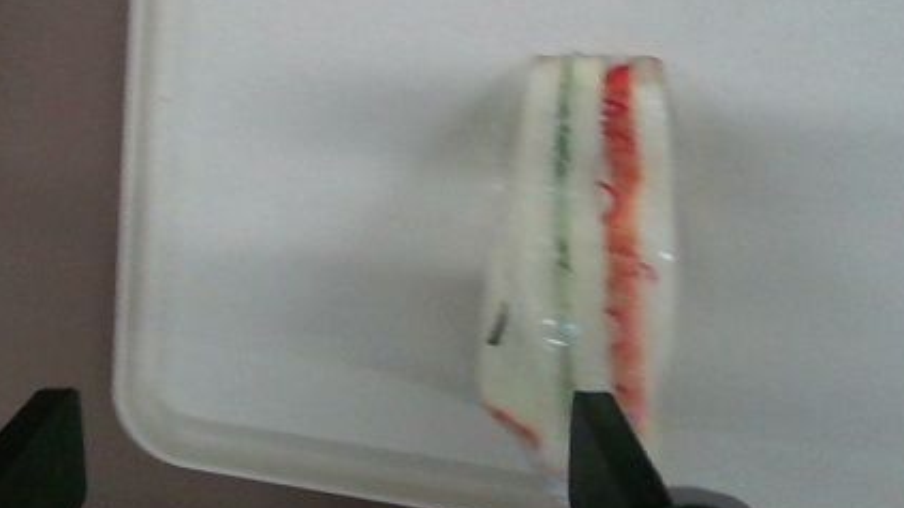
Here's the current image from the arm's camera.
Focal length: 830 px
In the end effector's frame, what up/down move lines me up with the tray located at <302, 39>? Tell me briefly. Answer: Move 0.063 metres up.
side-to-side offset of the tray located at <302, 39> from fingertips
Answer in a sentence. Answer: Measured sideways from the fingers, the position of the tray located at <302, 39> is 0.023 metres to the left.
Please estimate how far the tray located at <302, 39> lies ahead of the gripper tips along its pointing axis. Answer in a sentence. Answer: In the gripper's forward direction, the gap from the tips to the tray located at <302, 39> measures 0.173 metres.
